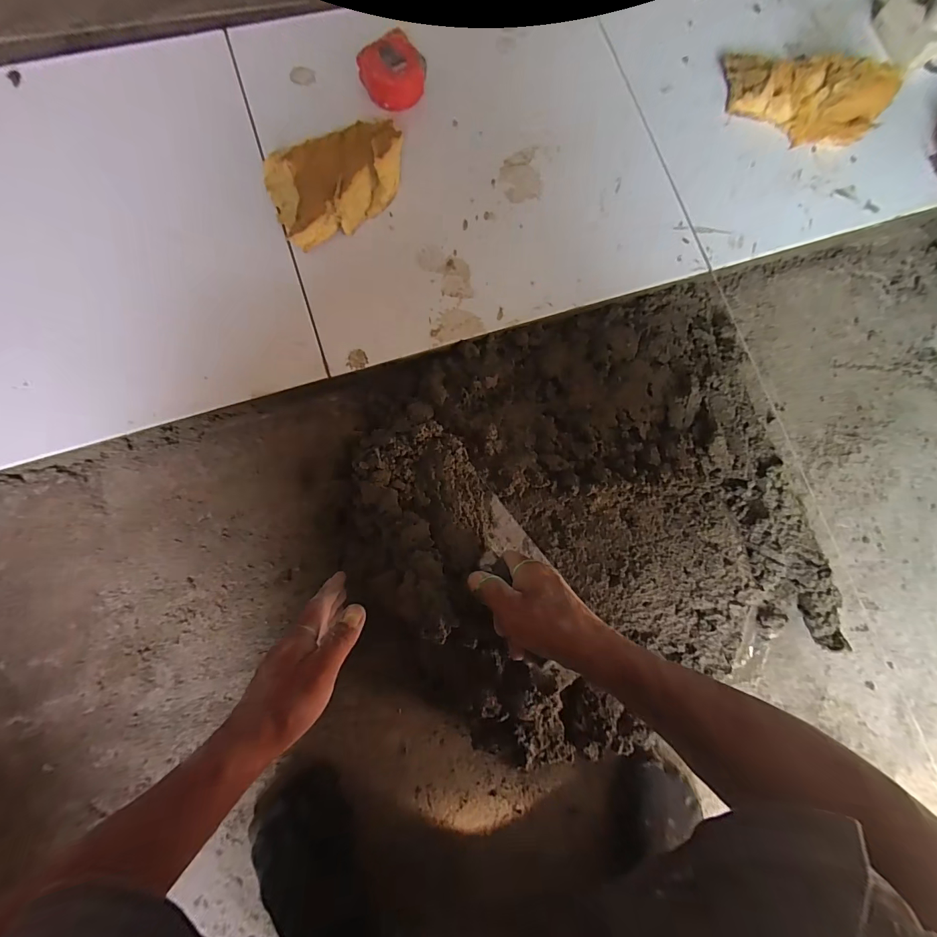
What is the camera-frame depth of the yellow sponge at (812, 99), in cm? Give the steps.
Edge pixels: (723, 76), (903, 78)
True span across the line of sight ~ 24.4 cm
Apparent span = sqrt((903 - 723)**2 + (78 - 76)**2) = 180 px
Focal length ~ 410 px
Distance = focal length * true span / apparent span = 410 * 24.4 / 180 = 55.6 cm
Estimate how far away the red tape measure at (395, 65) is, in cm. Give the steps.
Edge pixels: (372, 41), (413, 107)
True span across the line of sight ~ 9.6 cm
Apparent span = sqrt((413 - 372)**2 + (107 - 41)**2) = 78 px
Distance = focal length * true span / apparent span = 410 * 9.6 / 78 = 50.5 cm
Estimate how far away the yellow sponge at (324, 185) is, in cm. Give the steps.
Edge pixels: (266, 190), (402, 139)
True span across the line of sight ~ 17.1 cm
Apparent span = sqrt((402 - 266)**2 + (190 - 139)**2) = 145 px
Distance = focal length * true span / apparent span = 410 * 17.1 / 145 = 48.4 cm
